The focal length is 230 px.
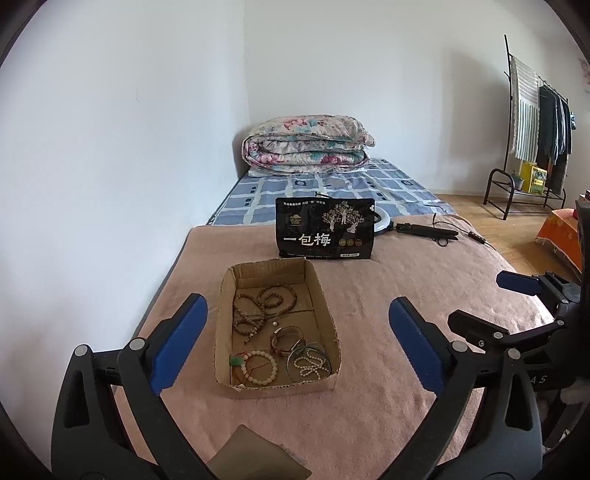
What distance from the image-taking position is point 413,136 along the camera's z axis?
5.191 ft

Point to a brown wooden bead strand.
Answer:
(266, 301)

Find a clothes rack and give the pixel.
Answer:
(507, 110)

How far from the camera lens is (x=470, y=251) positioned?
53.3 cm

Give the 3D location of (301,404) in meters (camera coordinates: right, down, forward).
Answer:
(0.009, 0.245, 0.259)

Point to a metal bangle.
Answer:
(309, 363)

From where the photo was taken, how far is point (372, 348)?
33.2 cm

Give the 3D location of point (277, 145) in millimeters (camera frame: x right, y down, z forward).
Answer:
(-97, -472, 1171)

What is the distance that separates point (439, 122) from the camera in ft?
4.908

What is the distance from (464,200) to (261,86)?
6.565 feet

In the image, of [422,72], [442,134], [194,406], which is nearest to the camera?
[194,406]

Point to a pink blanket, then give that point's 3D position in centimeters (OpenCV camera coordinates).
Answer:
(405, 266), at (27.2, 8.3, 51.3)

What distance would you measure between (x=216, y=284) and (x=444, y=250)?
616 mm

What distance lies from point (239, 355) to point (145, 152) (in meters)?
0.480

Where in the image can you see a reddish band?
(285,338)

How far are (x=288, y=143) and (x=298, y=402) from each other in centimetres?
117.0

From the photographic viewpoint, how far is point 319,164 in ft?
4.132

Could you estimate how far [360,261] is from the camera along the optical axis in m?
0.542

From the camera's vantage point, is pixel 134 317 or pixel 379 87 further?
pixel 379 87

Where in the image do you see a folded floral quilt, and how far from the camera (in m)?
(305, 144), 1.186 m

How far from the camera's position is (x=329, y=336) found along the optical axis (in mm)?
319

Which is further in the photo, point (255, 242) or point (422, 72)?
point (422, 72)

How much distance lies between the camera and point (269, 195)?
0.989 metres
